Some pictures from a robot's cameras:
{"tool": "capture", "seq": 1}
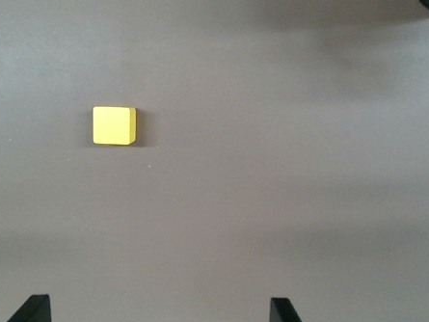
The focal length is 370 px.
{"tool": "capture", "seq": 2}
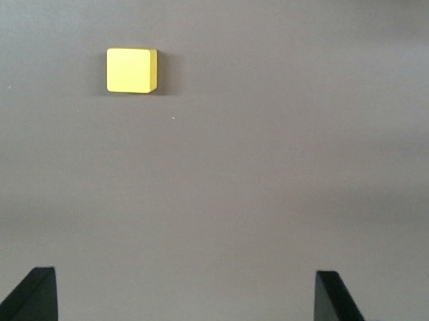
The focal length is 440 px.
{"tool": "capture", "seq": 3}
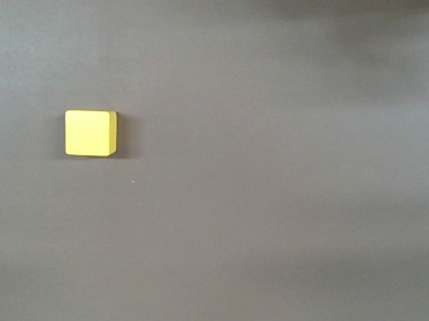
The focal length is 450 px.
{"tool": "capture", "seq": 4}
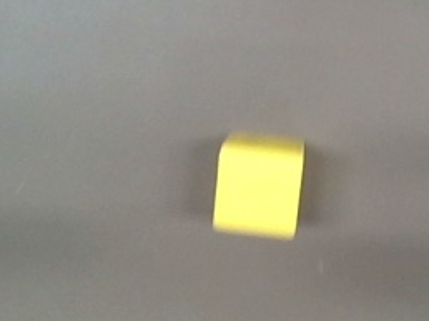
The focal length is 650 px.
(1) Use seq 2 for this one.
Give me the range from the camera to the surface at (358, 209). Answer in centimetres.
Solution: 57.6 centimeters
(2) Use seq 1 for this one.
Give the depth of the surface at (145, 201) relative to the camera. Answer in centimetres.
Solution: 55.8 centimeters
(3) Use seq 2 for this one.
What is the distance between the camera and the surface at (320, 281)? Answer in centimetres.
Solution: 14.9 centimeters
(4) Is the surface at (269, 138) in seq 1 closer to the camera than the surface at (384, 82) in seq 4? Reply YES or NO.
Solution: NO
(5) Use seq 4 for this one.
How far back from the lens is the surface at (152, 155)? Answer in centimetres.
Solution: 44.1 centimeters
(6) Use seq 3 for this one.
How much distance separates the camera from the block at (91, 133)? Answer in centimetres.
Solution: 49.0 centimeters
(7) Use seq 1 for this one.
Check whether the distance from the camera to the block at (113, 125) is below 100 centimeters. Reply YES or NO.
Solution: YES
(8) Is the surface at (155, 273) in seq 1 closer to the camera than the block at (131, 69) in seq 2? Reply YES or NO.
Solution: NO
